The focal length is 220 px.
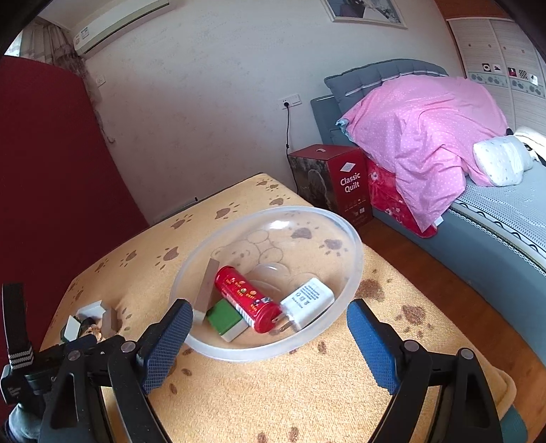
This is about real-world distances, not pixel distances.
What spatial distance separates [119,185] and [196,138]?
0.662 meters

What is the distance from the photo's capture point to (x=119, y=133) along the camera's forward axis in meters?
1.242

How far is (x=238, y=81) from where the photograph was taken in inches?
53.58

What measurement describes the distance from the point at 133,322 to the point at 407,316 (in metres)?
0.350

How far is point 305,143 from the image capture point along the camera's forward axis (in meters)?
1.659

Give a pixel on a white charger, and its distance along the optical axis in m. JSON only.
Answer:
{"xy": [306, 301], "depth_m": 0.182}

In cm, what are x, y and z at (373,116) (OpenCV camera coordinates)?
(60.4, -64.7, 111.0)

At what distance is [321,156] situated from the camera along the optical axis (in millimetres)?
1249

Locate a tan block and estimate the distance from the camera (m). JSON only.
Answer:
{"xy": [206, 293], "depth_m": 0.221}

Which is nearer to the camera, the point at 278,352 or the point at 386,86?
the point at 278,352

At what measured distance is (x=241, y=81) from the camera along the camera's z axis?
1.367 metres

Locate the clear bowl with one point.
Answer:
(354, 254)

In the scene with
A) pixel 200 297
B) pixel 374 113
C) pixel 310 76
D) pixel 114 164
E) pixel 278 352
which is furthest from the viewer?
pixel 310 76

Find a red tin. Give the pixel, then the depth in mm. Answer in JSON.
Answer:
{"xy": [247, 298], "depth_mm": 196}

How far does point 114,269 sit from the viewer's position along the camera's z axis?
429mm

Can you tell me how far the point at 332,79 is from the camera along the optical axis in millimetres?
1305

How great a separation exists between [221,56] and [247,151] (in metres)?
0.801

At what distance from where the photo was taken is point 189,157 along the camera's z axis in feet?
4.867

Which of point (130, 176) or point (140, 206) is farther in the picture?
point (140, 206)

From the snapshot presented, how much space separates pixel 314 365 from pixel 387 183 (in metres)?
1.239

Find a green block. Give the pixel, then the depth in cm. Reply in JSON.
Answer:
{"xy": [225, 319], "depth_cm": 19.4}

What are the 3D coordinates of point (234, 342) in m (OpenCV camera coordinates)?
(-0.039, 0.119, 0.189)
